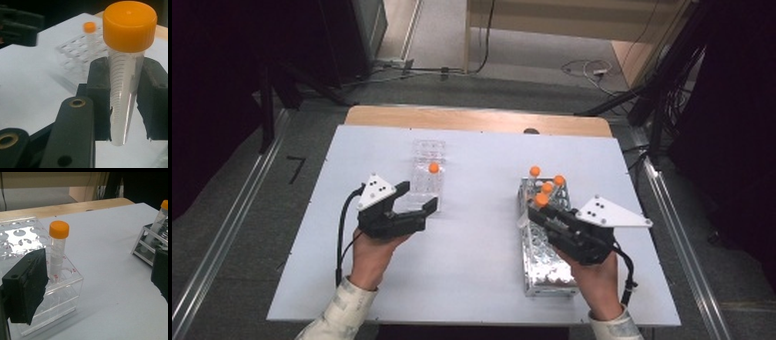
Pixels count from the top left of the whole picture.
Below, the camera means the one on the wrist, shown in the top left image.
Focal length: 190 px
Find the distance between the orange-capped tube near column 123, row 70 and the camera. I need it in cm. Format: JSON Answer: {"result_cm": 7.9}
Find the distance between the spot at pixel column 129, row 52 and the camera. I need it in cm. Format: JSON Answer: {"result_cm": 6.9}
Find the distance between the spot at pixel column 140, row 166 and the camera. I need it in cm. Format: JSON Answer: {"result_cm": 25.2}
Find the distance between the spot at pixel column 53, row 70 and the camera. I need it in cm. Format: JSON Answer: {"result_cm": 44.1}
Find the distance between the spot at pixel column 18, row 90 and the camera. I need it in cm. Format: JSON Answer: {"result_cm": 40.7}
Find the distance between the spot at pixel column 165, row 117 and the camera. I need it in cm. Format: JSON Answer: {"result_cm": 7.6}
